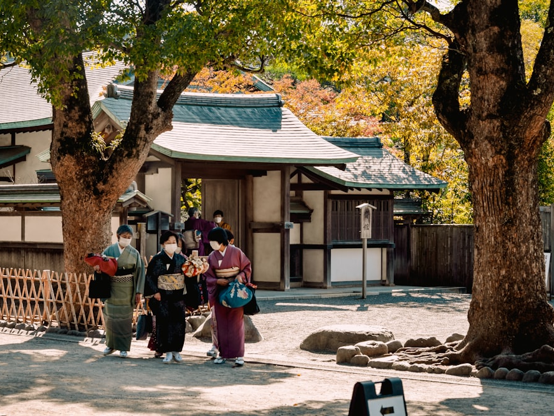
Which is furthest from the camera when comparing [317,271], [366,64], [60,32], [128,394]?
[317,271]

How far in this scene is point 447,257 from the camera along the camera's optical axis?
23.2 m

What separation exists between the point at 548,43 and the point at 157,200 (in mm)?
10954

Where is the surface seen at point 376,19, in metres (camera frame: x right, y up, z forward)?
(1.38, 2.61, 11.82)

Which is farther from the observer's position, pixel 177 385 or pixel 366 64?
pixel 366 64

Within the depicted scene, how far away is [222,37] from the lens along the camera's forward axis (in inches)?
482

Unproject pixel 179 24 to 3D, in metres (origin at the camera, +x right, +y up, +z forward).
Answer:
(-1.33, 2.50, 11.58)

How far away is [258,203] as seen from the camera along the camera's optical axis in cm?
2070

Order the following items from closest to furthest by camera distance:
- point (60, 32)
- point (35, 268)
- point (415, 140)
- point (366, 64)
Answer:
1. point (60, 32)
2. point (366, 64)
3. point (35, 268)
4. point (415, 140)

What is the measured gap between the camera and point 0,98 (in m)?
26.4

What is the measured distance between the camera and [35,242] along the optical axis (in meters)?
17.9

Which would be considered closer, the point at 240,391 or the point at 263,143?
the point at 240,391

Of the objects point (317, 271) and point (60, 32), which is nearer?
point (60, 32)

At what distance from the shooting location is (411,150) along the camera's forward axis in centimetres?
2705

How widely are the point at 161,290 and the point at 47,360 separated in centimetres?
157

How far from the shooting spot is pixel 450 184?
26562 millimetres

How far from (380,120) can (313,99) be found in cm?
601

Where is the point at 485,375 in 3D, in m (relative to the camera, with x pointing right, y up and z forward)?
(2.21, -1.78, 9.07)

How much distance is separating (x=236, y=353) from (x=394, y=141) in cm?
2478

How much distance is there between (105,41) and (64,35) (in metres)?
0.54

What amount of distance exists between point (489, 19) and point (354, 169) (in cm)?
1246

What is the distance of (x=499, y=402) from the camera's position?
7.66 m

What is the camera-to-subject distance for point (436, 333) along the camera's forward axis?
13.0m
